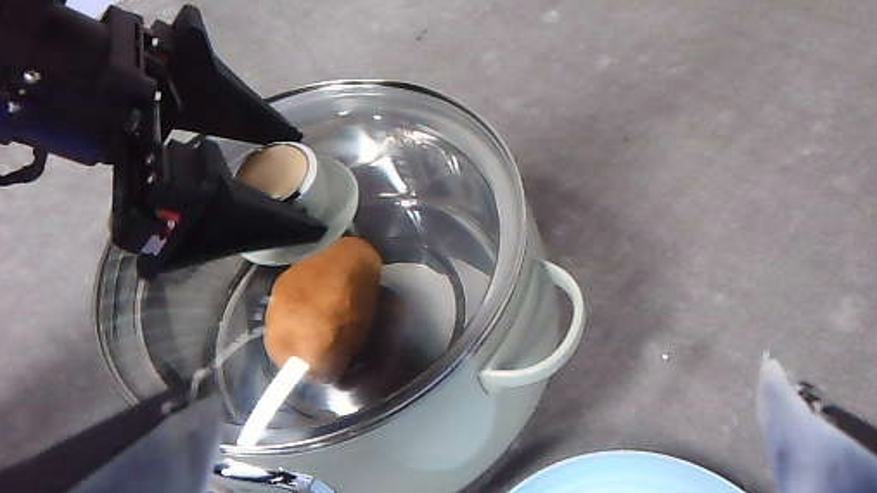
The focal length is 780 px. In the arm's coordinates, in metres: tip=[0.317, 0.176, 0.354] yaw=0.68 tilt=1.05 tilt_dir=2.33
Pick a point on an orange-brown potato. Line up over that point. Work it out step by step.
Orange-brown potato: pixel (322, 307)
Spot straight below the gripper: below the picture
Offset right in the picture ≈ -0.124 m
Offset up in the picture ≈ 0.179 m
Picture right, in the arm's axes = (cos(yaw), sin(yaw)) = (cos(0.68), sin(0.68)) = (0.778, 0.629)
Picture up, in the arm's axes = (-sin(yaw), cos(yaw)) = (-0.629, 0.778)
Move = offset right * picture right + offset up * picture up = -0.124 * (0.778, 0.629) + 0.179 * (-0.629, 0.778) = (-0.209, 0.061) m
Target = tip + move = (0.317, 0.176) + (-0.209, 0.061) = (0.108, 0.237) m
Distance to move = sqrt((-0.209)^2 + 0.061^2) = 0.218 m
Lined up already (within 0.02 m)? 0.218 >= 0.02, so no
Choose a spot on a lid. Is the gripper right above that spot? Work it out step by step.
Lid: pixel (450, 201)
Spot straight below the gripper: below the picture
Offset right in the picture ≈ -0.058 m
Offset up in the picture ≈ 0.262 m
Picture right, in the arm's axes = (cos(yaw), sin(yaw)) = (cos(0.68), sin(0.68)) = (0.778, 0.629)
Picture up, in the arm's axes = (-sin(yaw), cos(yaw)) = (-0.629, 0.778)
Move = offset right * picture right + offset up * picture up = -0.058 * (0.778, 0.629) + 0.262 * (-0.629, 0.778) = (-0.210, 0.167) m
Target = tip + move = (0.317, 0.176) + (-0.210, 0.167) = (0.107, 0.343) m
Distance to move = sqrt((-0.210)^2 + 0.167^2) = 0.268 m
Lined up (within 0.02 m)? 0.268 >= 0.02, so no
